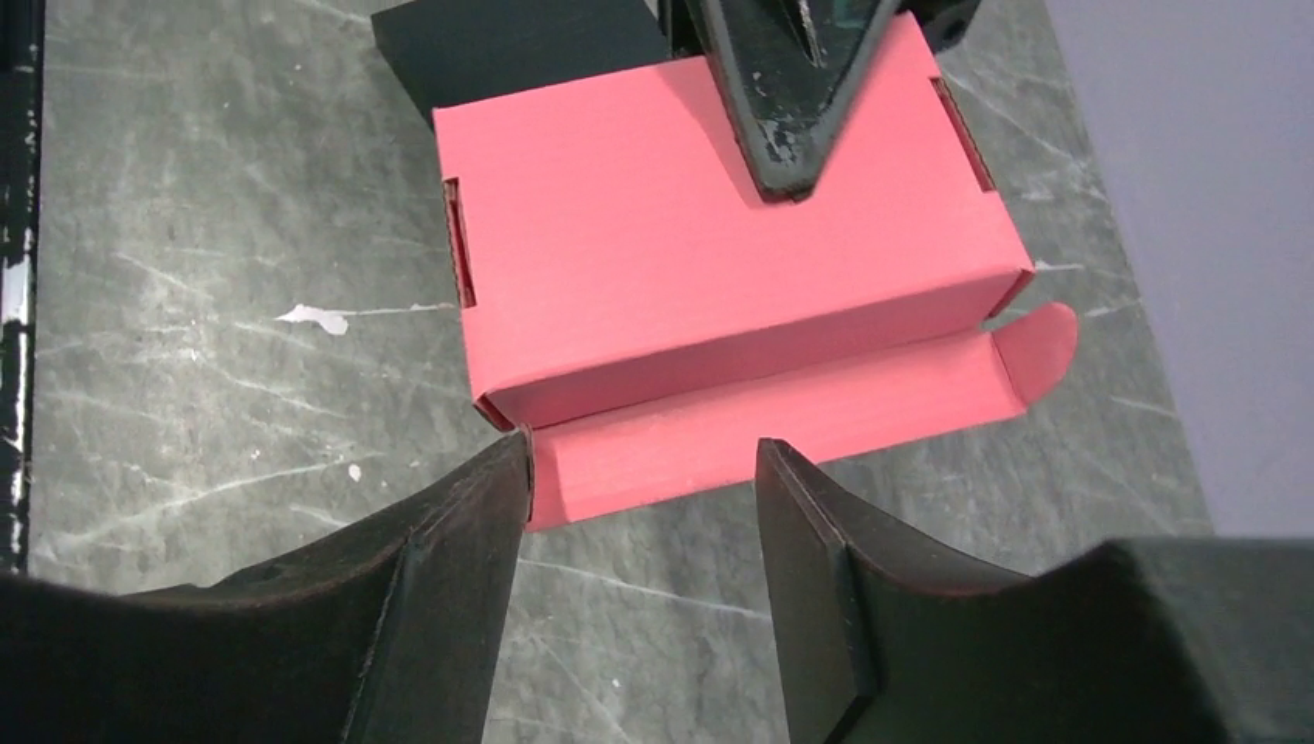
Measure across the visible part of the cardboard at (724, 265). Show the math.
True size ≈ 12.5 cm
Endpoints: (463, 325), (1001, 202)
Size in pixels = √((1001 - 463)² + (325 - 202)²) = 552 px
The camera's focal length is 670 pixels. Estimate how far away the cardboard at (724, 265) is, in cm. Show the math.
Distance = focal length · true size / size in pixels = 670 · 12.5 / 552 = 15.2 cm
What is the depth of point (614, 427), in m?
0.163
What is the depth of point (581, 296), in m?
0.149
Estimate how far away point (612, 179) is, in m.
0.159
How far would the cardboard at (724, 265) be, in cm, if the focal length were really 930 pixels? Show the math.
Distance = focal length · true size / size in pixels = 930 · 12.5 / 552 = 21.1 cm
